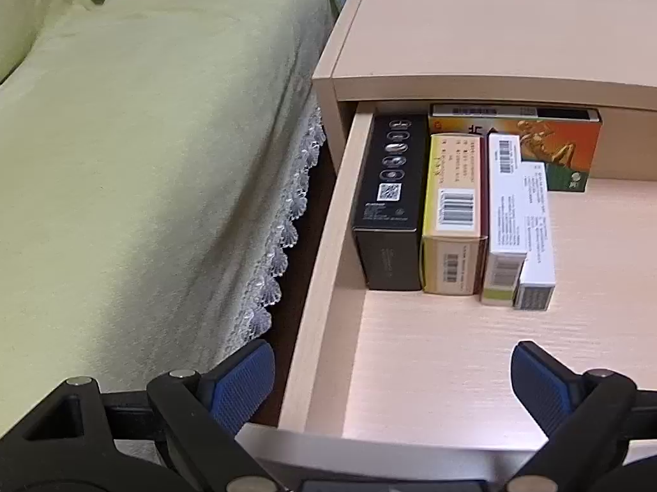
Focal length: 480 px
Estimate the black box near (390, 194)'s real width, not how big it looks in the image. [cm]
4.8 cm
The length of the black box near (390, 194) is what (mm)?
145 mm
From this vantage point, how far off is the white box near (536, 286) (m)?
0.332 m
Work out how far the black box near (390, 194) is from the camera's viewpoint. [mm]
342 mm
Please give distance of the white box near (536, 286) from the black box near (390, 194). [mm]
124 mm
